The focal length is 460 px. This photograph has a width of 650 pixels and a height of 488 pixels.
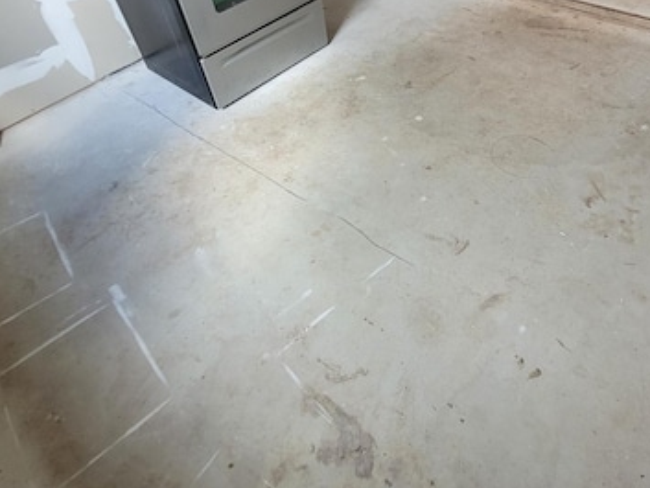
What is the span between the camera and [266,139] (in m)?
1.85

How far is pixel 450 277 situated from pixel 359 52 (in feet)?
4.27

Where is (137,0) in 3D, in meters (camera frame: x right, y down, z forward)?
(-0.75, -1.00, 1.83)

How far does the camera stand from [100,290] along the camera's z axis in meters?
1.54

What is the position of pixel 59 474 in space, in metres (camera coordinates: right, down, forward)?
(-0.60, 0.51, 1.27)

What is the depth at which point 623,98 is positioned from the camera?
1682mm

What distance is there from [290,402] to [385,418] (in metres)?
0.24

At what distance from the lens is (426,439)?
3.77ft

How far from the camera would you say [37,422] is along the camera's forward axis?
4.42 feet

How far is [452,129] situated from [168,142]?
1.14 m

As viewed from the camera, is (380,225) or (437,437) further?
(380,225)

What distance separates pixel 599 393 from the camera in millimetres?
1128

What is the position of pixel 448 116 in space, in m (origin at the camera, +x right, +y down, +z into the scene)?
(0.51, -0.52, 1.77)

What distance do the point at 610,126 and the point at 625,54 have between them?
1.80ft

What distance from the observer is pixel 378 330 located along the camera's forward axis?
131 centimetres

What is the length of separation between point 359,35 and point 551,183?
1.28 m

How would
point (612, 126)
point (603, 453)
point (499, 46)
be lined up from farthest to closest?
point (499, 46) → point (612, 126) → point (603, 453)

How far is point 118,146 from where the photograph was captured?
194cm

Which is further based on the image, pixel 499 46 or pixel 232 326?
pixel 499 46

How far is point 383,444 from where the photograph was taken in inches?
45.7

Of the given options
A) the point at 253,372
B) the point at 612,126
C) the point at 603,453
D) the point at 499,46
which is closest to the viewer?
the point at 603,453

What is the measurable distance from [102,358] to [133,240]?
0.39 m

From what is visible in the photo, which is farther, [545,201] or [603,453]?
[545,201]
